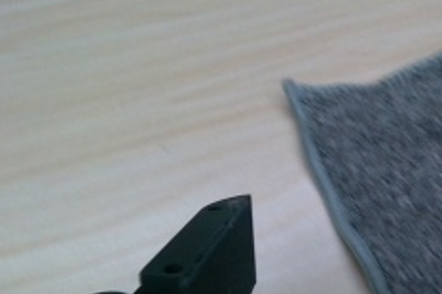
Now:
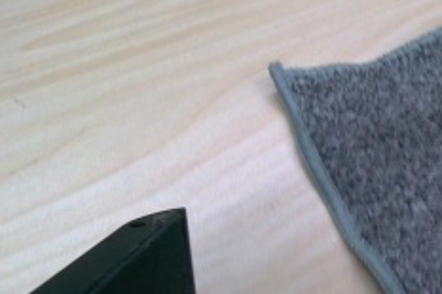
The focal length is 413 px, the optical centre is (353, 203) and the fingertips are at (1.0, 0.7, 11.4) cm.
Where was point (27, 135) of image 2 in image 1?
[166, 175]
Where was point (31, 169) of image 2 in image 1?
[167, 205]
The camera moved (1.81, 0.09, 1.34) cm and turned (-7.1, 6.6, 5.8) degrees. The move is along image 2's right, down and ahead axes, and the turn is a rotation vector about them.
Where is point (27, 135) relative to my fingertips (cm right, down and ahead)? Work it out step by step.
In image 1: (166, 175)
Lens distortion: small
With the camera's turn undone = (166, 175) rotated by (7.1, -6.6, -5.8) degrees = (97, 143)
Disparity in x = 97 - 27 = 70 px
Pixels from centre = 97 - 353 = -256 px
Depth = (focal length × move right - pixels from centre × move ahead) / disparity = (413 × 1.81 - (-256) × 1.34) / 70 = (747.53 - (-343.04)) / 70 = 1090.57 / 70 = 15.6 cm
Right of the camera = (x - centre x) × depth / focal length = (27 - 353) × 15.6 / 413 = -12.3 cm
Down from the camera = (y - centre y) × depth / focal length = (135 - 203) × 15.6 / 413 = -2.6 cm
Offset = (right, down, depth) - fingertips = (-12.3, -2.6, 15.6) - (1.0, 0.7, 11.4) = (-13.3, -3.3, 4.2) cm
Would closing now pinch that exact spot? no
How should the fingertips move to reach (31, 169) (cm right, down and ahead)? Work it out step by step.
In image 1: (167, 205)
Lens distortion: small
With the camera's turn undone = (167, 205) rotated by (7.1, -6.6, -5.8) degrees = (104, 175)
Disparity in x = 104 - 31 = 73 px
Pixels from centre = 104 - 353 = -249 px
Depth = (focal length × move right - pixels from centre × move ahead) / disparity = (413 × 1.81 - (-249) × 1.34) / 73 = (747.53 - (-333.66)) / 73 = 1081.19 / 73 = 14.8 cm
Right of the camera ≈ -11.7 cm
Down from the camera ≈ -1.2 cm
Offset = (right, down, depth) - fingertips = (-11.7, -1.2, 14.8) - (1.0, 0.7, 11.4) = (-12.7, -1.9, 3.4) cm
Would closing now pinch that exact spot? no
